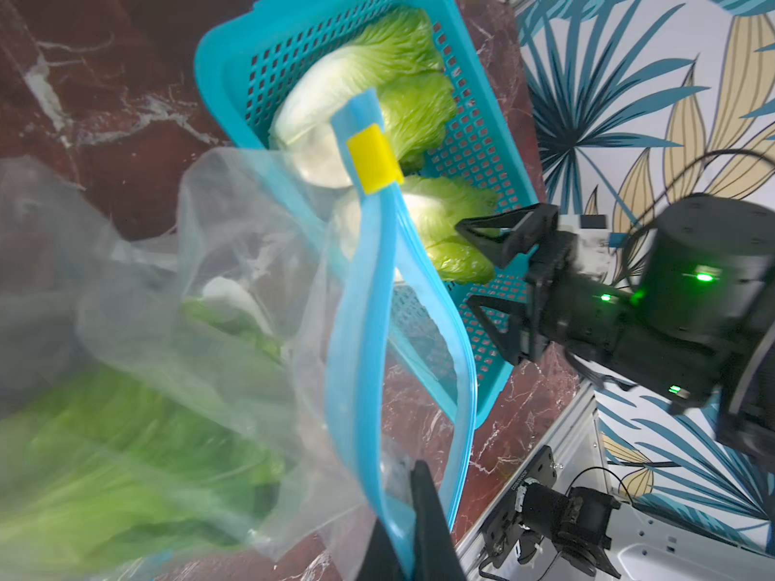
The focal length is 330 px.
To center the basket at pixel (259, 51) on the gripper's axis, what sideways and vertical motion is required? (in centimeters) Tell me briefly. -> Go 9.7cm to the left and 12.2cm up.
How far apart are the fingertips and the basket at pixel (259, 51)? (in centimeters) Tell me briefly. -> The basket lies roughly 24.8cm from the fingertips.
